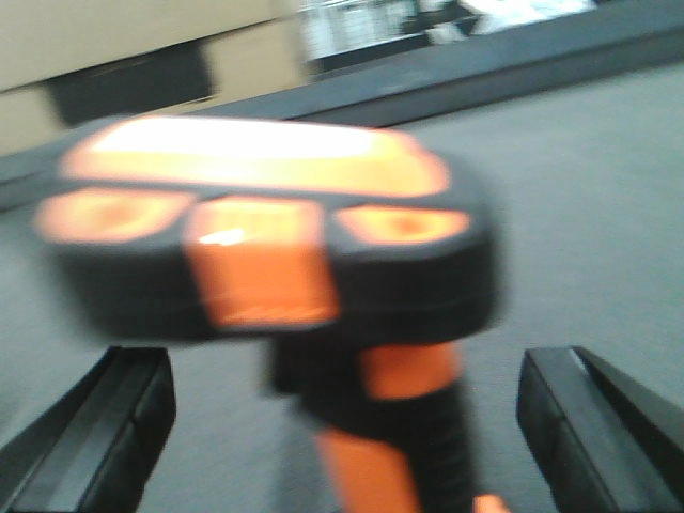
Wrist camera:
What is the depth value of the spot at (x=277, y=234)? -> 0.104 m
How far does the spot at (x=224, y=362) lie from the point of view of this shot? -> 0.339 m
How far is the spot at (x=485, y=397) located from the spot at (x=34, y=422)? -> 0.226 m
